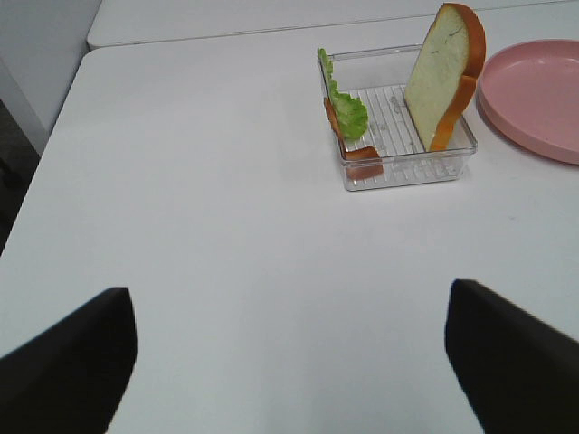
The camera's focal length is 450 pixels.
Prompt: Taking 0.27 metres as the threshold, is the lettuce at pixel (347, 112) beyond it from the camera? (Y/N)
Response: Y

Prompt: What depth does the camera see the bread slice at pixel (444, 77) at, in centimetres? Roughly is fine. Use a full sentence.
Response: The estimated depth of the bread slice at pixel (444, 77) from the camera is 45 centimetres.

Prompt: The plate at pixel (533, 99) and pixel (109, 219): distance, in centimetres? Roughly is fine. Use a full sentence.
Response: The vector from the plate at pixel (533, 99) to pixel (109, 219) has a length of 50 centimetres.

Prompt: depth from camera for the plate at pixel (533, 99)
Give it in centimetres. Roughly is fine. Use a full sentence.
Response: The depth of the plate at pixel (533, 99) is 54 centimetres.

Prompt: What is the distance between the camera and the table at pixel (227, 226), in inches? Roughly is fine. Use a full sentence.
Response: The table at pixel (227, 226) appears at a camera distance of 18 inches.

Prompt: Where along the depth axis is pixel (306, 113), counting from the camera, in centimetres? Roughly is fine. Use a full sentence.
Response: Pixel (306, 113) has a depth from the camera of 56 centimetres.

